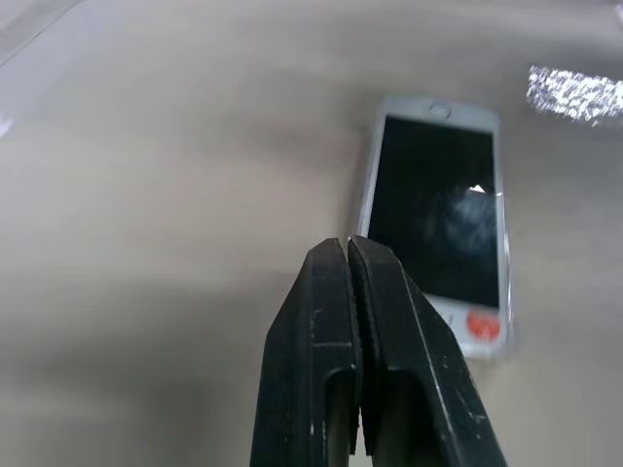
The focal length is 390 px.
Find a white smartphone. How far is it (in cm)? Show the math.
Position in the image: (433, 192)
Edges: (358, 229), (504, 224)
Span in the image = sqrt((504 - 358)^2 + (229 - 224)^2) = 146 px
Actual span: about 6.2 cm
Distance from the camera = focal length * actual span / span in the image = 390 * 6.2 / 146 = 16.6 cm
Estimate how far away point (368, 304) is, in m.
0.066
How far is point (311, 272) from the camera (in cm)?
7.4
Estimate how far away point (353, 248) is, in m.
0.082
